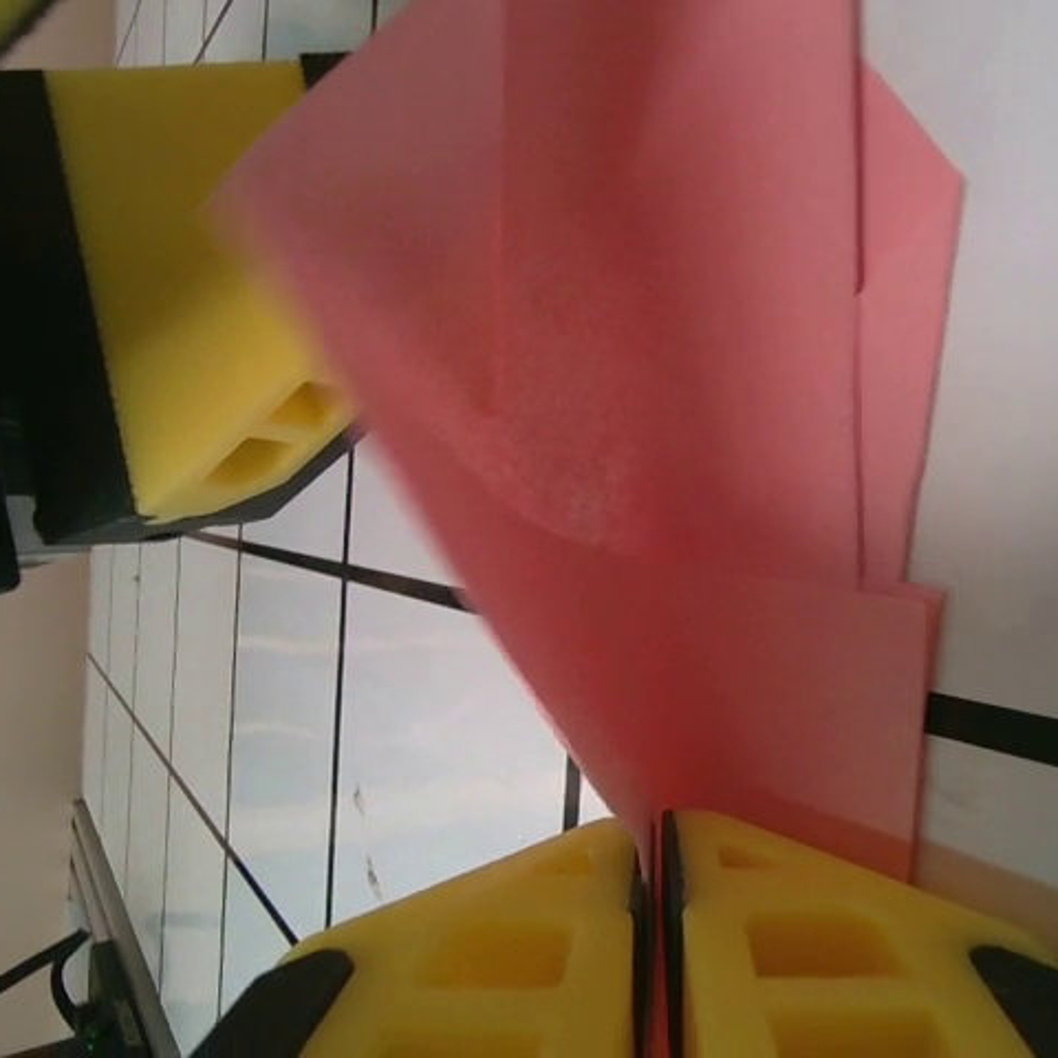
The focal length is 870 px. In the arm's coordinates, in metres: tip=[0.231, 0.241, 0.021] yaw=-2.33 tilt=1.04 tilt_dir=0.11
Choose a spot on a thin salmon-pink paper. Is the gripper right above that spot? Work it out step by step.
Thin salmon-pink paper: pixel (560, 225)
Going straight down, the gripper lands at: (745, 842)
Offset right in the image ≈ -0.006 m
Offset up in the image ≈ 0.072 m
Image right, in the arm's axes = (cos(yaw), sin(yaw)) = (cos(-2.33), sin(-2.33)) = (-0.688, -0.725)
Image up, in the arm's axes = (-sin(yaw), cos(yaw)) = (0.725, -0.688)
Move = offset right * image right + offset up * image up = -0.006 * (-0.688, -0.725) + 0.072 * (0.725, -0.688) = (0.056, -0.045) m
New position = tip + move = (0.231, 0.241) + (0.056, -0.045) = (0.287, 0.196) m
Distance to move = sqrt(0.056^2 + (-0.045)^2) = 0.072 m
Lined up (within 0.02 m)? 0.072 >= 0.02, so no
